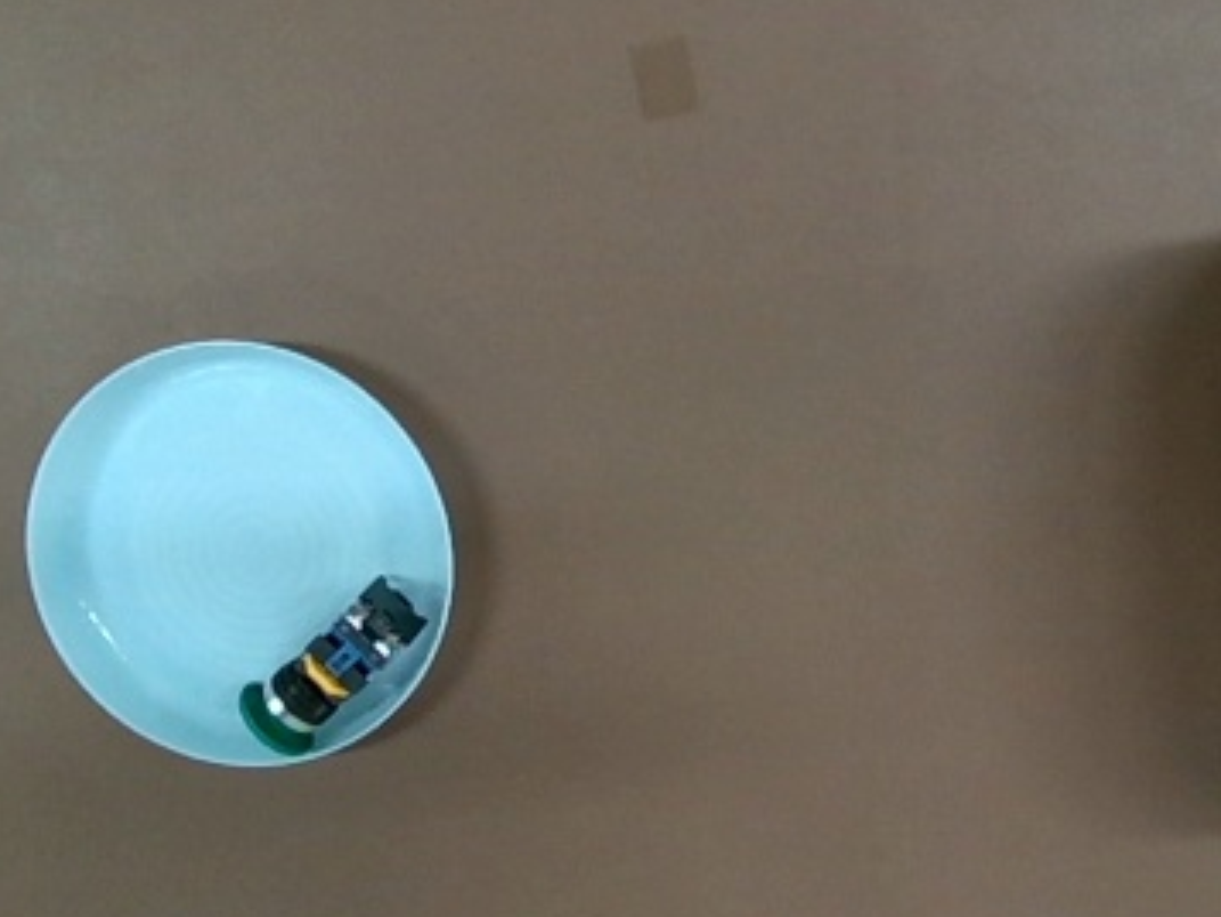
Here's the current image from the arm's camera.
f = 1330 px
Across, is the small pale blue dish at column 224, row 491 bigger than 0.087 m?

Yes.

